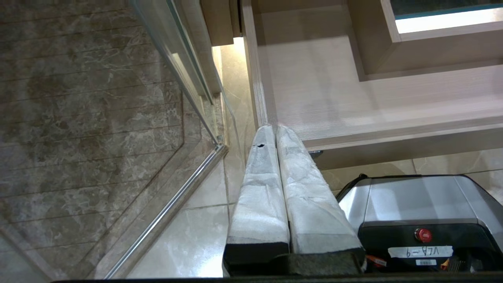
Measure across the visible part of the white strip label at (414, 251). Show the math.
Actual size ≈ 12.9 cm
Edges: (388, 252), (452, 251)
Size in the image = √((452 - 388)² + (252 - 251)²) = 64 px
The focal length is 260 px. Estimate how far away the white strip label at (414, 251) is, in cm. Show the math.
Depth = focal length × actual size / size in the image = 260 × 12.9 / 64 = 52.4 cm
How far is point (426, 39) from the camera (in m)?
0.469
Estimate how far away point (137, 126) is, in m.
0.818
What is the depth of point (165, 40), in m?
0.332
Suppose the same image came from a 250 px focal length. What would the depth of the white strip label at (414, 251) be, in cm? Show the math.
Depth = focal length × actual size / size in the image = 250 × 12.9 / 64 = 50.4 cm
